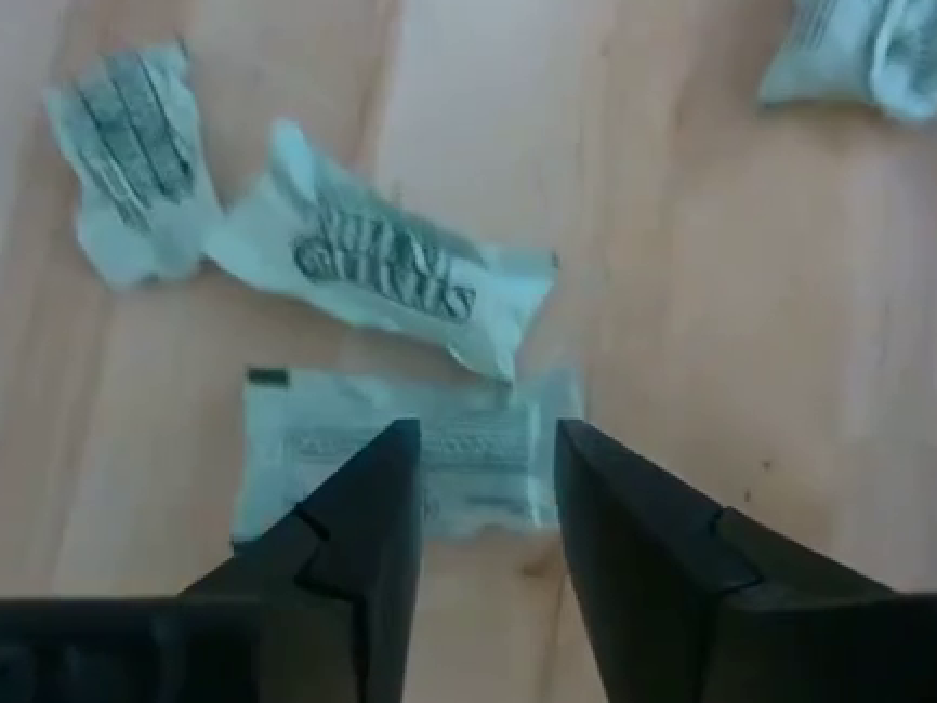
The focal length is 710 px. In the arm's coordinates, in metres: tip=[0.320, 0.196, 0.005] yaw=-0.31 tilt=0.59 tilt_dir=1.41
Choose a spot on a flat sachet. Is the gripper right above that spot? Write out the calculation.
Flat sachet: at (481, 463)
Going straight down, the gripper lands at: (508, 459)
Gap right in the picture: about -0.004 m
Gap up in the picture: about -0.001 m
Picture right, in the arm's axes = (cos(yaw), sin(yaw)) = (cos(-0.31), sin(-0.31)) = (0.952, -0.305)
Picture up, in the arm's axes = (-sin(yaw), cos(yaw)) = (0.305, 0.952)
Move = gap right * picture right + gap up * picture up = -0.004 * (0.952, -0.305) + (-0.001) * (0.305, 0.952) = (-0.004, 0.000) m
New position = tip + move = (0.320, 0.196) + (-0.004, 0.000) = (0.316, 0.196) m
Distance to move = sqrt((-0.004)^2 + 0.000^2) = 0.004 m
Lined up (within 0.02 m)? 0.004 < 0.02, so yes
